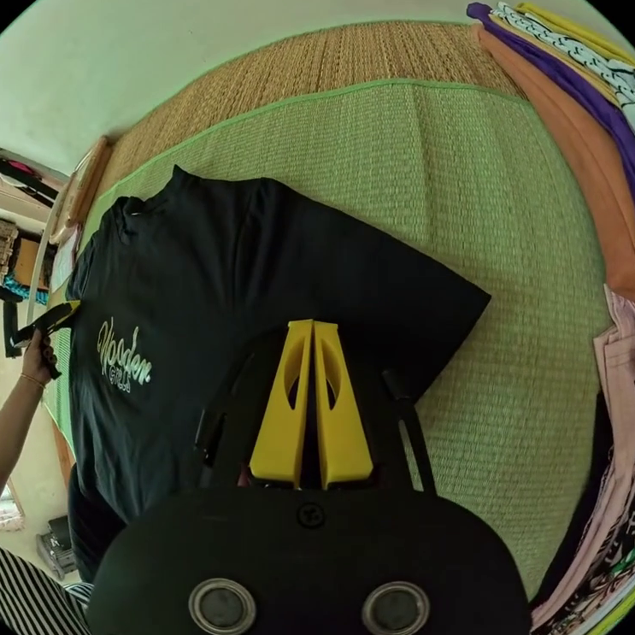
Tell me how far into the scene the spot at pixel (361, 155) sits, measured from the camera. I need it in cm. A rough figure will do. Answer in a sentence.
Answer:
That's 23 centimetres.
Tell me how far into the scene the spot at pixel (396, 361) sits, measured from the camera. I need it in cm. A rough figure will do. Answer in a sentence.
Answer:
That's 18 centimetres.
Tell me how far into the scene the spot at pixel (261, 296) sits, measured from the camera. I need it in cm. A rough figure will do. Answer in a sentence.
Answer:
That's 24 centimetres.
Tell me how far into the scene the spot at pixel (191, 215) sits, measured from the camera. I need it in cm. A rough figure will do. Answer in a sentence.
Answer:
That's 31 centimetres.
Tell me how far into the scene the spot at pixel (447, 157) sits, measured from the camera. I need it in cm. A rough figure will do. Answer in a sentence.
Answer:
That's 20 centimetres.
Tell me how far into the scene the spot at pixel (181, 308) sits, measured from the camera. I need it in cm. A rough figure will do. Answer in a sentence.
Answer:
That's 30 centimetres.
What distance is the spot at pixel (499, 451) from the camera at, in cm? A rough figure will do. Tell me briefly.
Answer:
16 centimetres.
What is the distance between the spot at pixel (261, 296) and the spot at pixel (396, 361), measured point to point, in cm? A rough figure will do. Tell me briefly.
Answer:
approx 15 centimetres
